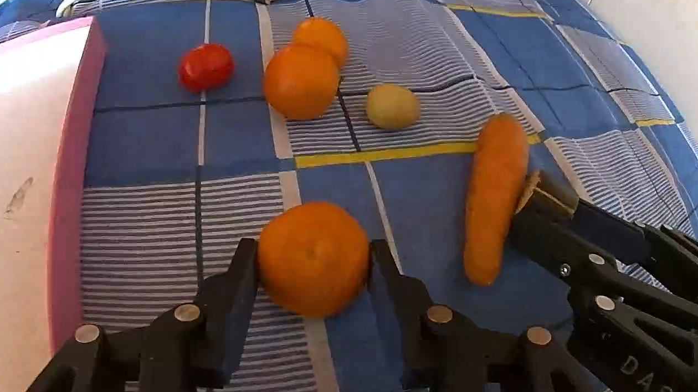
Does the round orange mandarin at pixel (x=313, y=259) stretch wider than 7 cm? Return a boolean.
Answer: False
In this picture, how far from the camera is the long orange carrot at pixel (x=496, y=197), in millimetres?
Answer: Approximately 134 mm.
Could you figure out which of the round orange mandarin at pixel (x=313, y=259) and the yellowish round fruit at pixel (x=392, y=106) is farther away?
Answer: The yellowish round fruit.
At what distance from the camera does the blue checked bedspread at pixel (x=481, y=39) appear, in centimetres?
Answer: Approximately 24.7 cm.
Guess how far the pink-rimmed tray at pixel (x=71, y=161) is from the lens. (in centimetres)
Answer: Approximately 12.3 cm.
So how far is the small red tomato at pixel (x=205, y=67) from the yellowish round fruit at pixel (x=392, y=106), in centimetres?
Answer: Approximately 10.0 cm.
